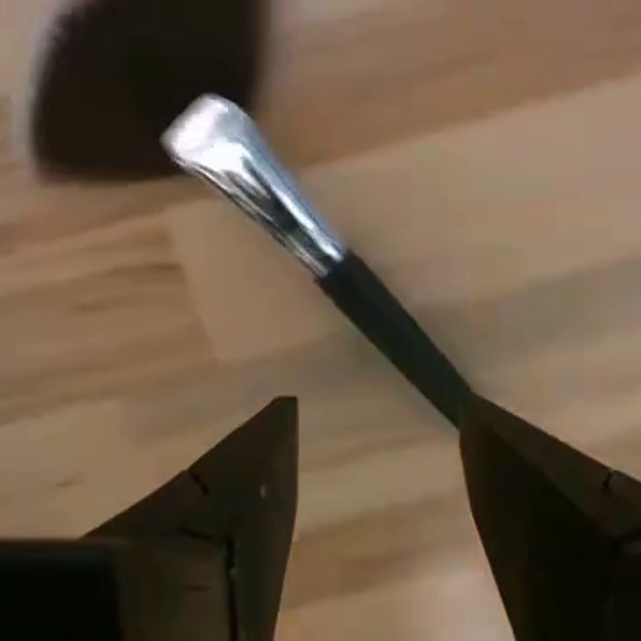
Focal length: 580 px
### Is the dark handle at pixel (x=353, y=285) more than 70 millimetres from the gripper's fingertips in a straight line? (Y/N)
N.

### Looking from the dark handle in the image, is the silver ferrule up or down?
up

### If we drive the gripper forward 68 millimetres, do the fingertips stop short of the point where they'd be even with the silver ferrule? (Y/N)
N.

